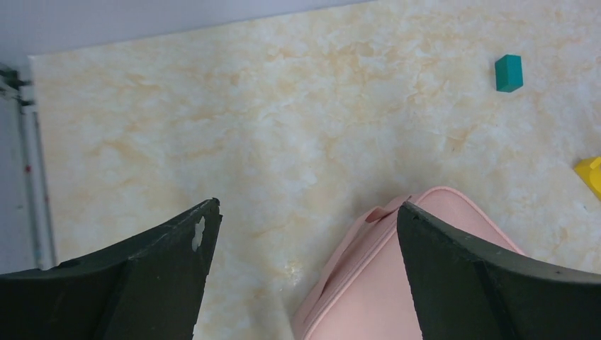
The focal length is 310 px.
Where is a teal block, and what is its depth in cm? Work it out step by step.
Pixel: (507, 65)
Opposite edges: (507, 54), (510, 91)
Span in pixels = √((510 − 507)² + (91 − 54)²) = 37 px
True span ≈ 5.6 cm
Distance from the camera = focal length × true span / span in pixels = 310 × 5.6 / 37 = 46.9 cm
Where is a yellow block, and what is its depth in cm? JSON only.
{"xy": [587, 169], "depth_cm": 45.4}
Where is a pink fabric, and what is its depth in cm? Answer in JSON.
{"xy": [357, 304], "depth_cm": 30.3}
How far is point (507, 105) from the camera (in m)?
0.477
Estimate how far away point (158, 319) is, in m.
0.091
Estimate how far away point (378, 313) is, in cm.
30.3
